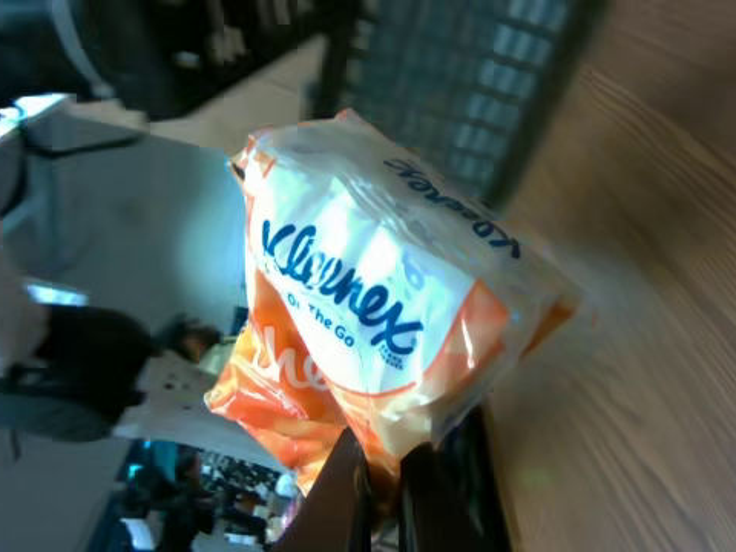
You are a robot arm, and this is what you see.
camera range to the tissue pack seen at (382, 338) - 74 mm
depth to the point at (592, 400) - 379 mm
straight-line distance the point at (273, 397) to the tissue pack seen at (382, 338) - 35 mm
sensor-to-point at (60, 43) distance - 219 mm
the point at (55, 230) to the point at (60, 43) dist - 3710 mm
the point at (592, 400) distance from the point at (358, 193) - 362 mm
